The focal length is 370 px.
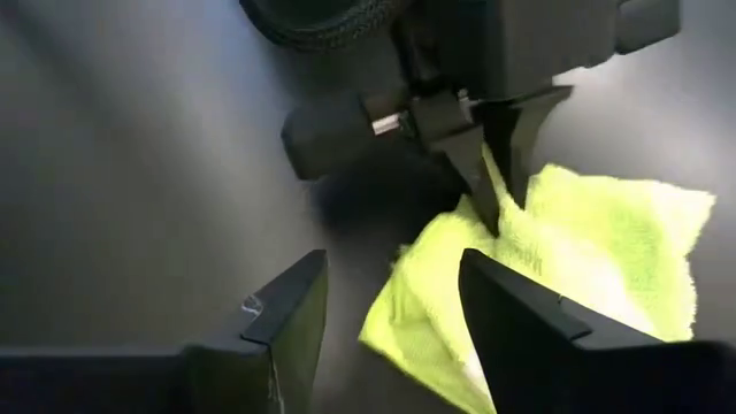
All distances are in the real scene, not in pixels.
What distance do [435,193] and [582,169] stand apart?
0.10 meters

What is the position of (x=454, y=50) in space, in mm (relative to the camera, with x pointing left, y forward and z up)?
(-34, 146, 61)

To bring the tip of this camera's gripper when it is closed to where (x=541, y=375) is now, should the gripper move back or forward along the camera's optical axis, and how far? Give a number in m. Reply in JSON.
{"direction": "back", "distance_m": 0.042}

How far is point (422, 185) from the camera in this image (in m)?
0.24

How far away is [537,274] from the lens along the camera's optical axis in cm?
20.0

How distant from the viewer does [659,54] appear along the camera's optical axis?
27.2 cm

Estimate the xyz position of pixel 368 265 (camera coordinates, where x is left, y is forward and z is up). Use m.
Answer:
(-0.001, 0.221, -0.034)

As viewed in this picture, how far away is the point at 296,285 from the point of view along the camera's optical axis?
0.264ft

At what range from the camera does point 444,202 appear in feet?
0.77

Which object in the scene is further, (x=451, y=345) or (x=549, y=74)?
(x=451, y=345)

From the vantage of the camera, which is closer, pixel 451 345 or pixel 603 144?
pixel 451 345

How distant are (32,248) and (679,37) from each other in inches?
18.42

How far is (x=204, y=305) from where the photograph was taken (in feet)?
0.71

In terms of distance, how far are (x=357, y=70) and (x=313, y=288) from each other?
0.22 metres

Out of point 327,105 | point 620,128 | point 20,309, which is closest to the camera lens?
point 327,105

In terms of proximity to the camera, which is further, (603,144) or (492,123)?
(603,144)

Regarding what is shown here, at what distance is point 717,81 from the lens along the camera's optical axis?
0.26 m

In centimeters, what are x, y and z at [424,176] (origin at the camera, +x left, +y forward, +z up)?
(-3.8, 24.2, 2.0)

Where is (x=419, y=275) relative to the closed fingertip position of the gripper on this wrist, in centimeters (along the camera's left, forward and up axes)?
(-1.9, 9.8, -1.9)

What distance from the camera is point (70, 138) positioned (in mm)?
251

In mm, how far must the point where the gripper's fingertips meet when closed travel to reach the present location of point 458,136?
97

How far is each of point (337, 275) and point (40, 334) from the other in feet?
0.56

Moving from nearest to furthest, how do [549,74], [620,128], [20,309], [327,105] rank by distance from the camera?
[549,74] < [327,105] < [20,309] < [620,128]

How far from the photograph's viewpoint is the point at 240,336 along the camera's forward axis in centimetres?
6.0

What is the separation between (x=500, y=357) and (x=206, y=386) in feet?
0.21

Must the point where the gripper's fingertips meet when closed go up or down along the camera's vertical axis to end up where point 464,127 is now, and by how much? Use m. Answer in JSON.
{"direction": "up", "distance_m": 0.058}

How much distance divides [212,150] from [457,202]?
16.2 centimetres
